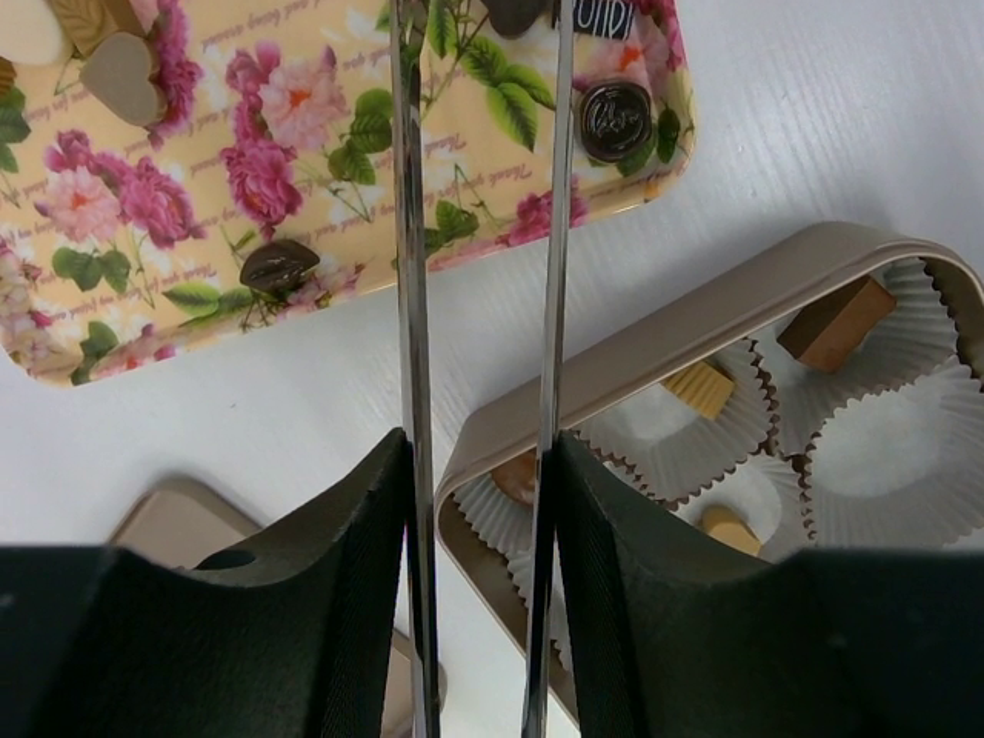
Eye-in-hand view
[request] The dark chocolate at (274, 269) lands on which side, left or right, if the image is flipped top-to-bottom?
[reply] left
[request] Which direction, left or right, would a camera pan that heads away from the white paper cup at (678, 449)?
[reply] left
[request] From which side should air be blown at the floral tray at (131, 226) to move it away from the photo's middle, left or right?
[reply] right
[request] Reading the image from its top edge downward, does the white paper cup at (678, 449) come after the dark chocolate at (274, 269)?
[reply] yes
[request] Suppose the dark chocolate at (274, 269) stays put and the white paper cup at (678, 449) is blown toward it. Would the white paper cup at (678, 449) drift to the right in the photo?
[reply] no
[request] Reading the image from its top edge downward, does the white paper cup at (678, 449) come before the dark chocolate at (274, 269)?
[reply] no
